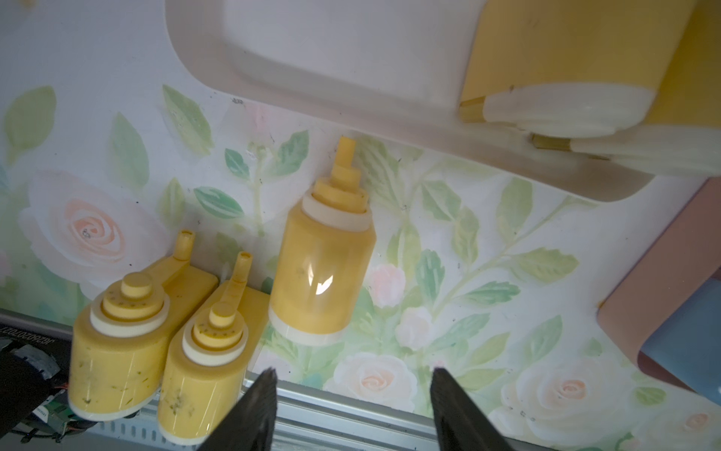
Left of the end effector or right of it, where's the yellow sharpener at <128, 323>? left
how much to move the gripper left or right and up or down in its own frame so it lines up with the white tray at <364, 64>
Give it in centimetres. right by 0.5 and up by 10.6
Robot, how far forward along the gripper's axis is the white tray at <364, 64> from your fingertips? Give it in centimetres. 12.6
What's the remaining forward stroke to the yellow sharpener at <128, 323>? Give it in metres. 0.042
